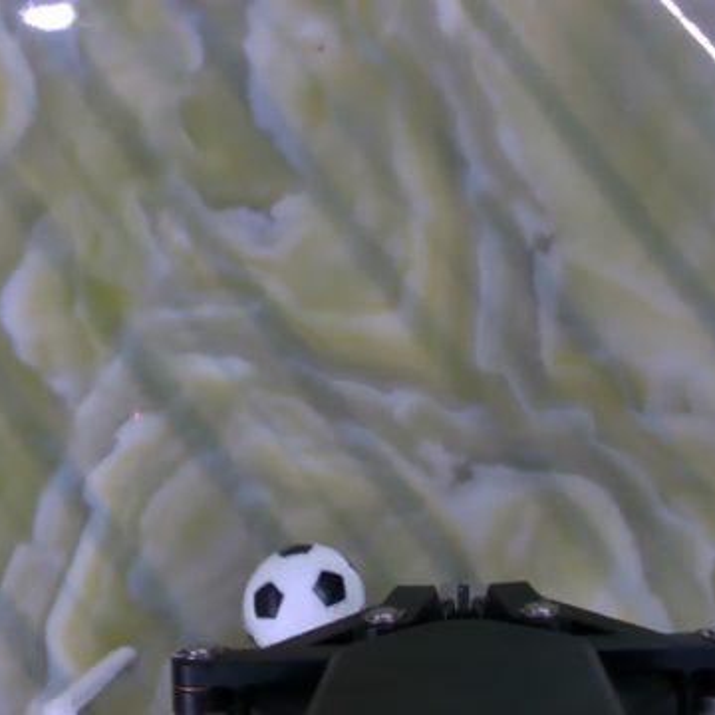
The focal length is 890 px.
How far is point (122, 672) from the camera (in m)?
0.283
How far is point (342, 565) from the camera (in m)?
0.266
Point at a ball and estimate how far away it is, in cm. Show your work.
Location: (304, 592)
Endpoints: (243, 610), (352, 568)
Size in pixels = sqrt((352 - 243)^2 + (610 - 568)^2) = 117 px
Actual size: about 3.3 cm
Distance = focal length * actual size / size in pixels = 890 * 3.3 / 117 = 25.1 cm
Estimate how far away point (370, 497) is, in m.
0.291
